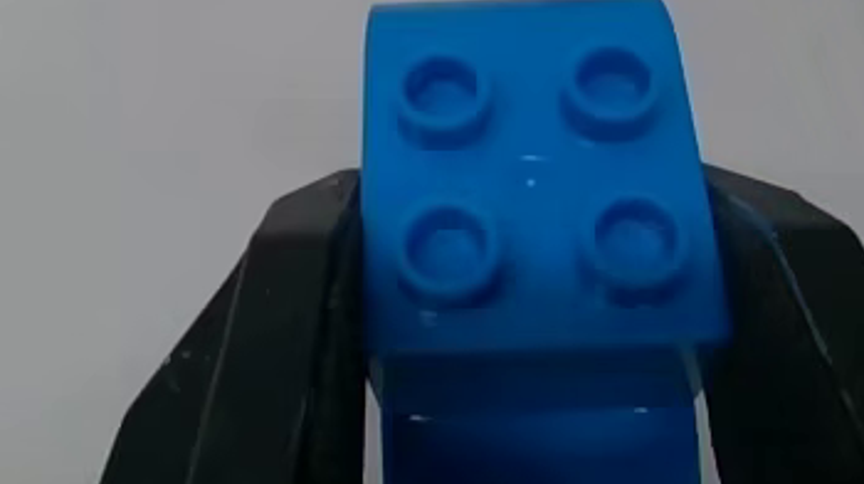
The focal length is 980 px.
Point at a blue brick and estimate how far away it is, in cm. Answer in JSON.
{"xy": [544, 272], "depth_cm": 8.2}
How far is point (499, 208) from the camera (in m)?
0.085
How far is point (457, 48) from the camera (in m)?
0.093
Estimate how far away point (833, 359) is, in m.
0.065
